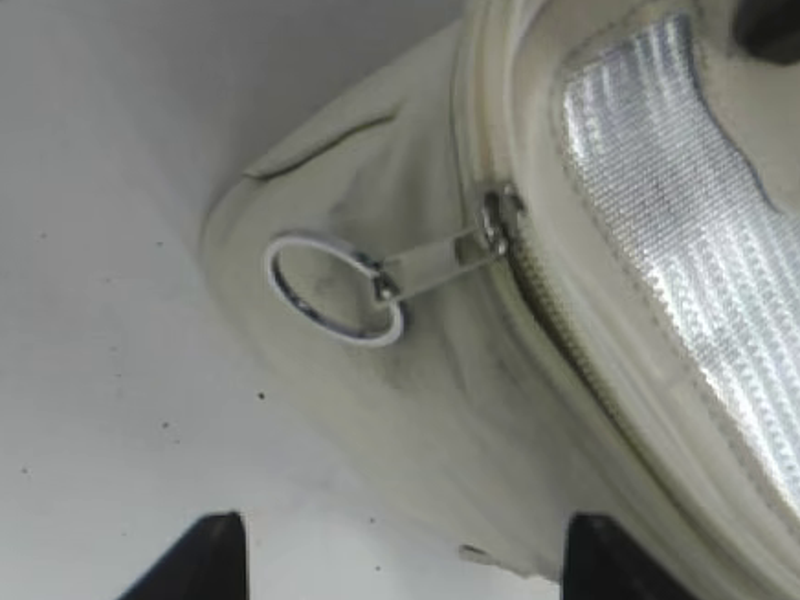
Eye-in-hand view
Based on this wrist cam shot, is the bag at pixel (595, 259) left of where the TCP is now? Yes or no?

no

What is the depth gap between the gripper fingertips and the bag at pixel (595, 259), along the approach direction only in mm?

Around 41 millimetres forward.

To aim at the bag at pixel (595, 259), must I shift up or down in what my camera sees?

Up, in the image.

